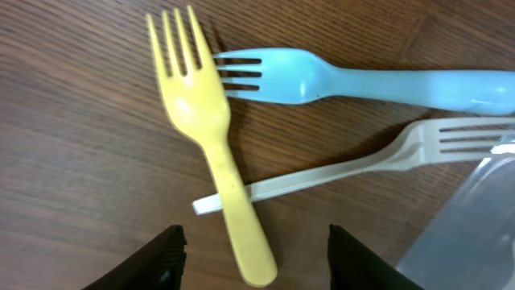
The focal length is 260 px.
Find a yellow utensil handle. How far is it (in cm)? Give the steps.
Position in the image: (251, 248)
Edge pixels: (225, 220), (254, 210)
Apparent span = sqrt((254 - 225)**2 + (220 - 210)**2) = 31 px
Actual span ~ 1.7 cm
Distance from the camera = focal length * actual span / apparent span = 260 * 1.7 / 31 = 14.3 cm
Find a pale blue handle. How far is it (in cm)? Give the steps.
Position in the image: (476, 92)
Edge pixels: (421, 106), (422, 71)
Apparent span = sqrt((422 - 421)**2 + (106 - 71)**2) = 35 px
Actual span ~ 1.8 cm
Distance from the camera = focal length * actual span / apparent span = 260 * 1.8 / 35 = 13.4 cm
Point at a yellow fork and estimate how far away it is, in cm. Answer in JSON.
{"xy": [191, 89], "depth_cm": 10.9}
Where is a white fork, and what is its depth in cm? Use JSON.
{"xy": [426, 145], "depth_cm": 14.1}
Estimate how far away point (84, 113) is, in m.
0.131
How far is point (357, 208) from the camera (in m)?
0.159
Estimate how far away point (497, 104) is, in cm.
13.4
